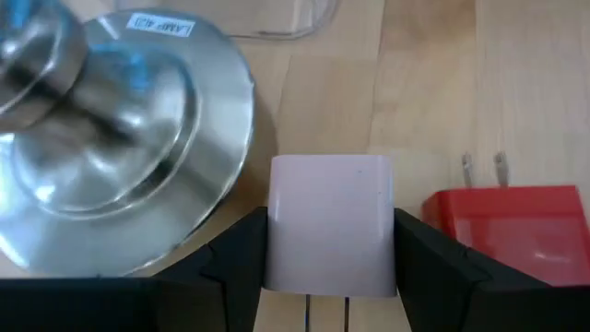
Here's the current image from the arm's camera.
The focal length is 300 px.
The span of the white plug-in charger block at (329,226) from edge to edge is 39 mm.
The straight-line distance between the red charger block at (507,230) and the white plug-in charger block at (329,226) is 59 mm.
